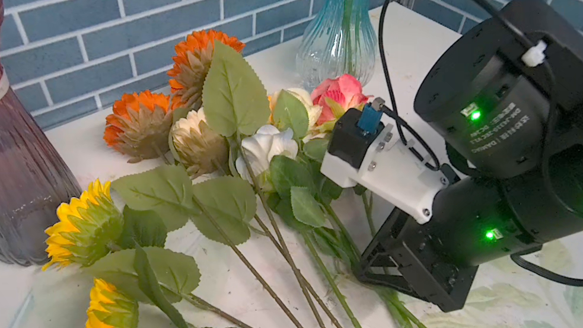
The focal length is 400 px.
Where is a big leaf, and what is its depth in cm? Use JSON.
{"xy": [235, 100], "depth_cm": 40.2}
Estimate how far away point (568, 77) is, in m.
0.17
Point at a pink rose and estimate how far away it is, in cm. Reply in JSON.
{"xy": [338, 93], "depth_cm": 46.7}
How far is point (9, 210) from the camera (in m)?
0.35
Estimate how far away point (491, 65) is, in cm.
18.7
